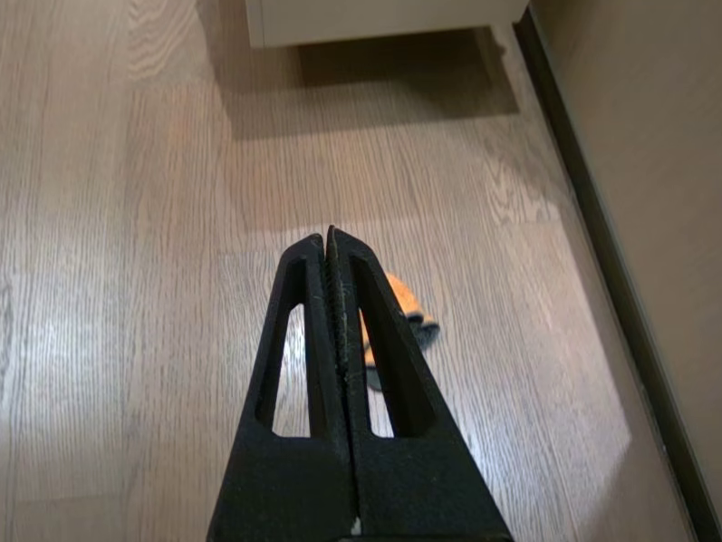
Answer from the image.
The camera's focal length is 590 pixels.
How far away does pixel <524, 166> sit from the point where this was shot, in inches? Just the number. 35.7
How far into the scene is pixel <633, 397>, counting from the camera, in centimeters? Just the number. 77.2
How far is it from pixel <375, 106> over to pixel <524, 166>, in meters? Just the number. 0.243
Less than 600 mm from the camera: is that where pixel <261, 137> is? No.
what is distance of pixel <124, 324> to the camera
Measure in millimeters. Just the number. 725
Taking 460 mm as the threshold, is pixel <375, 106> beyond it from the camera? Yes.
